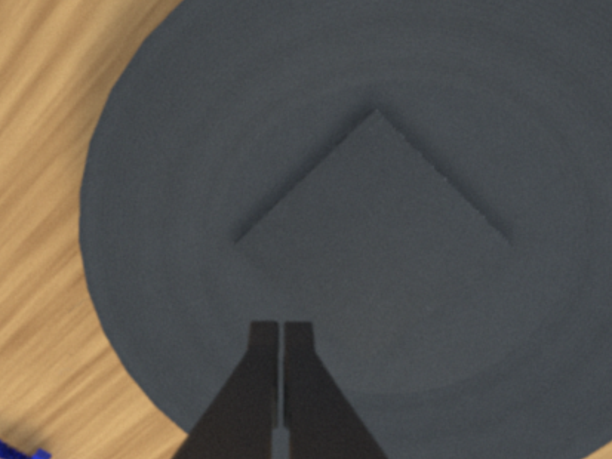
what is distance of the plate @ (x=503, y=113) to the camera -> approximately 193mm
distance from camera to the bolt @ (x=18, y=458)? -> approximately 276mm
Along the viewing direction, how far away is the spot at pixel (x=254, y=58)? -> approximately 179mm
In this image, is the spot at pixel (x=73, y=302) over 200mm away from the camera? Yes or no? -> yes
